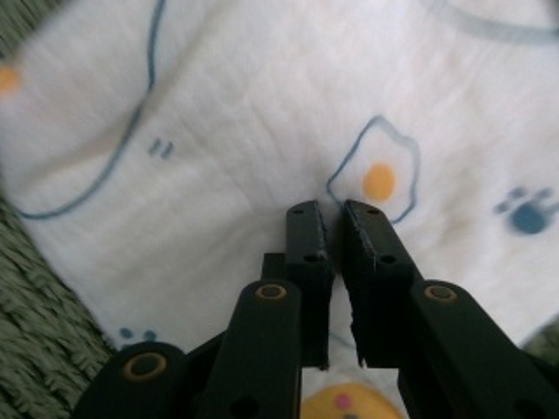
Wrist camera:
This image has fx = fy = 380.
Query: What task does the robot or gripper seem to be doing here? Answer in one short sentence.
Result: The gripper seems to be handling or picking up a printed cloth.
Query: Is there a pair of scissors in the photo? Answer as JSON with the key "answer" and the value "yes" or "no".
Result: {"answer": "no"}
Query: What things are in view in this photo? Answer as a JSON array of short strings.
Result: ["black gripper", "printed cloth", "green textured surface"]
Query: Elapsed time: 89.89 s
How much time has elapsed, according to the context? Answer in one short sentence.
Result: The elapsed time is 89.89 s.
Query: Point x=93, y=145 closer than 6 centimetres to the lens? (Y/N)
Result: N
